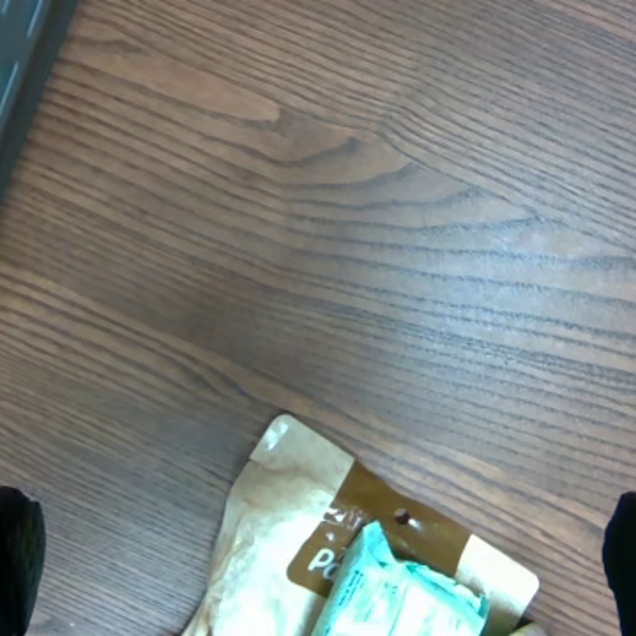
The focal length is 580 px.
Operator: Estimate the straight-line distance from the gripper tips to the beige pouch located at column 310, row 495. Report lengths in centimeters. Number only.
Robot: 17.9
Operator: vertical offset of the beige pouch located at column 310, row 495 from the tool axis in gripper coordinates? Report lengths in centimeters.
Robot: down: 11.9
